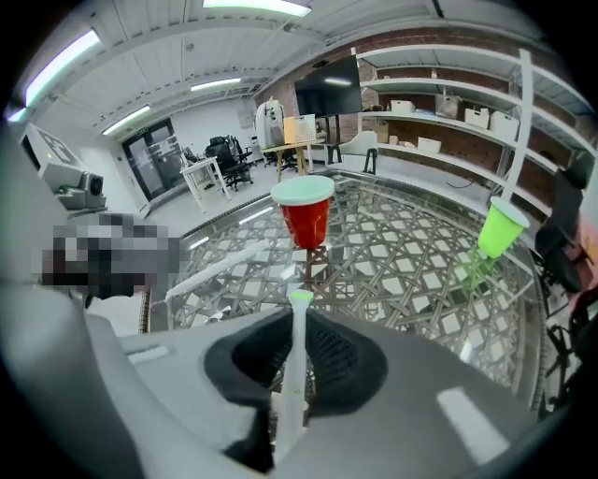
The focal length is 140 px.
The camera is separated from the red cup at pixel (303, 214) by 0.155 m.
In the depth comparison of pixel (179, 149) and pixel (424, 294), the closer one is pixel (424, 294).
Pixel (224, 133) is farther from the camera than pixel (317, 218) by 3.767 m.
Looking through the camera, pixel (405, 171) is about 1.847 m away.
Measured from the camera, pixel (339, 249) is 0.210 m away.
